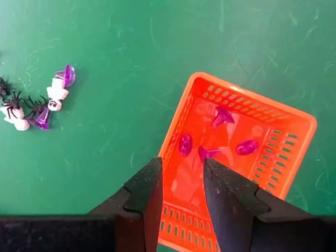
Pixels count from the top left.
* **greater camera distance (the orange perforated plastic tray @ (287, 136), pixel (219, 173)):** orange perforated plastic tray @ (287, 136)
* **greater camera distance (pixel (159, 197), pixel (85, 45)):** pixel (85, 45)
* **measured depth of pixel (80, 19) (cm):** 24.7
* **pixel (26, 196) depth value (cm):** 26.4
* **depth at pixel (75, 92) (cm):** 25.3
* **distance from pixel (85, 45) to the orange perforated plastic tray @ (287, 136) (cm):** 23.0
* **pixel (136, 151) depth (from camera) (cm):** 25.5
